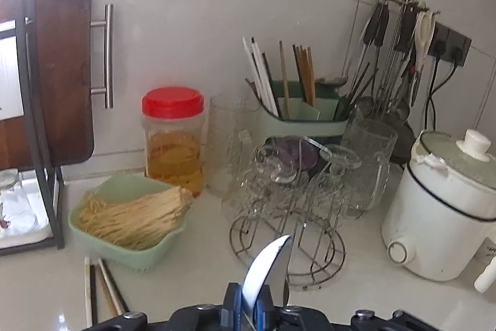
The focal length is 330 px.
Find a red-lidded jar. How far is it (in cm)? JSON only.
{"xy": [172, 112], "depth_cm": 43.4}
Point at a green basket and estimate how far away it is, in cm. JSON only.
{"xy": [121, 188], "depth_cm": 44.7}
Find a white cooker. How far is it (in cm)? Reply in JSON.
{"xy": [454, 190], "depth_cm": 36.5}
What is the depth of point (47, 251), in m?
0.399
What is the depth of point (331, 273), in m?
0.443
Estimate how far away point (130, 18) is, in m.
0.405
